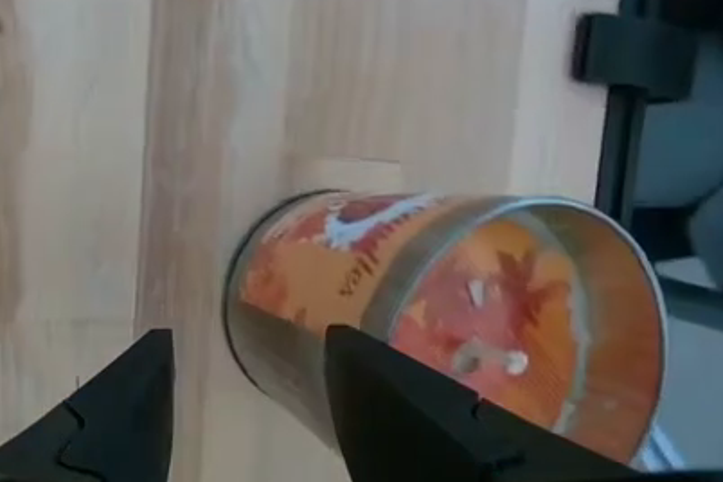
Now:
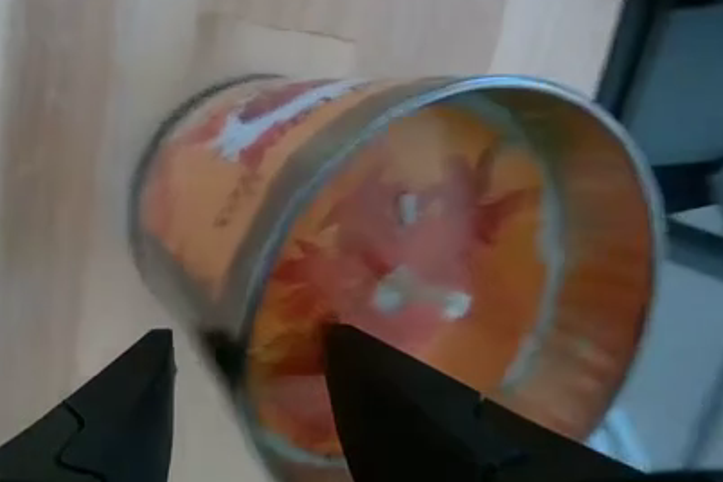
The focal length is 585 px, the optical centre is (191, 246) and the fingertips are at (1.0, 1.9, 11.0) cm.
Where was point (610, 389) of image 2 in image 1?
[638, 436]
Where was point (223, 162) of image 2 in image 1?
[335, 251]
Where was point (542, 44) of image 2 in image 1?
[548, 152]
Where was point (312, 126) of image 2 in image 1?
[414, 226]
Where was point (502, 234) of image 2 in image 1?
[545, 314]
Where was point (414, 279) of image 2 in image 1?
[484, 345]
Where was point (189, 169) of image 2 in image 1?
[297, 257]
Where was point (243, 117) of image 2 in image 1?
[343, 219]
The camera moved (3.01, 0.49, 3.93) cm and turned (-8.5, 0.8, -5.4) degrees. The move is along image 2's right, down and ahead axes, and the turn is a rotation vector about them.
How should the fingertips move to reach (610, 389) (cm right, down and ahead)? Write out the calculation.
Match in image 1: (638, 436)
Lens distortion: too large to triangulate
Estimated depth ≈ 10.8 cm
Right of the camera = (x − centre x) × depth ÷ focal length = (610 − 191) × 10.8 ÷ 585 = 7.7 cm
Down from the camera = (y − centre y) × depth ÷ focal length = (389 − 246) × 10.8 ÷ 585 = 2.6 cm
Offset = (right, down, depth) − fingertips = (7.7, 2.6, 10.8) − (1.0, 1.9, 11.0) = (6.7, 0.7, -0.2) cm
Between the fingers? no
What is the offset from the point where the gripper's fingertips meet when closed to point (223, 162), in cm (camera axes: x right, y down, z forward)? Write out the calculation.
Match in image 1: (335, 251)
Lens distortion: small
Corrected for the turn = (335, 251) rotated by (8.5, -0.8, 5.4) degrees = (330, 177)
Parallax in x = 330 − 223 = 107 px
Pixels from centre = 330 − 191 = 139 px
Depth = (focal length × move right − pixels from centre × move ahead) ÷ parallax = (585 × 3.01 − 139 × 3.93) ÷ 107 = (1760.85 − 546.27) ÷ 107 = 1214.58 ÷ 107 = 11.4 cm
Right of the camera = (x − centre x) × depth ÷ focal length = (223 − 191) × 11.4 ÷ 585 = 0.6 cm
Down from the camera = (y − centre y) × depth ÷ focal length = (162 − 246) × 11.4 ÷ 585 = -1.6 cm
Offset = (right, down, depth) − fingertips = (0.6, -1.6, 11.4) − (1.0, 1.9, 11.0) = (-0.4, -3.5, 0.4) cm
Between the fingers? no
